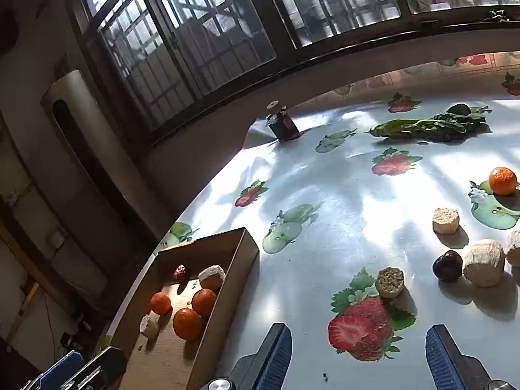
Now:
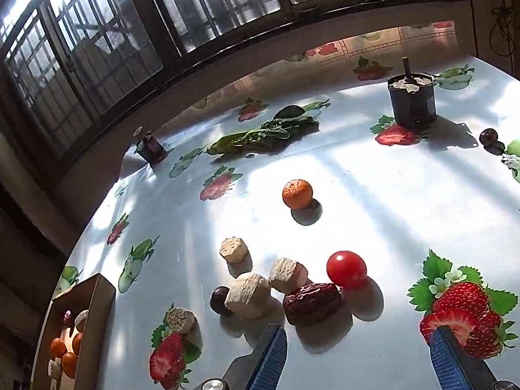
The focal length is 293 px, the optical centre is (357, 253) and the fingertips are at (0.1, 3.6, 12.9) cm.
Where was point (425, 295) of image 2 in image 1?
out of view
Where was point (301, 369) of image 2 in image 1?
out of view
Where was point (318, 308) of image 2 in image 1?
out of view
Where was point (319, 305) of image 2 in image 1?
out of view
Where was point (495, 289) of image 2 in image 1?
out of view
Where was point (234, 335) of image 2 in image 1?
[461, 302]
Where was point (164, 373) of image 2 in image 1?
[355, 341]
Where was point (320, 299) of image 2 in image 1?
out of view
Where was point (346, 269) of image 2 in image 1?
out of view
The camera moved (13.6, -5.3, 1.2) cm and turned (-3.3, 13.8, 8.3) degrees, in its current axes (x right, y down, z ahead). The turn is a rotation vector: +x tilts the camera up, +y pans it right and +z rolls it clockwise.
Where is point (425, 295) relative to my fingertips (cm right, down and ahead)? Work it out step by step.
Match in image 1: out of view, so can't triangulate
Estimated depth: about 20.8 cm
Right of the camera: about 5.0 cm
Down from the camera: about 3.1 cm
From the fingertips = (right, down, depth) - fingertips = (5.0, 3.1, 20.8) - (0.1, 3.6, 12.9) = (4.9, -0.5, 7.9) cm
Between the fingers? no
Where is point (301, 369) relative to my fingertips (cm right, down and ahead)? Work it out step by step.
Match in image 1: out of view, so can't triangulate
Estimated depth: about 19.7 cm
Right of the camera: about -4.0 cm
Down from the camera: about 8.4 cm
From the fingertips = (right, down, depth) - fingertips = (-4.0, 8.4, 19.7) - (0.1, 3.6, 12.9) = (-4.1, 4.8, 6.8) cm
Between the fingers? no
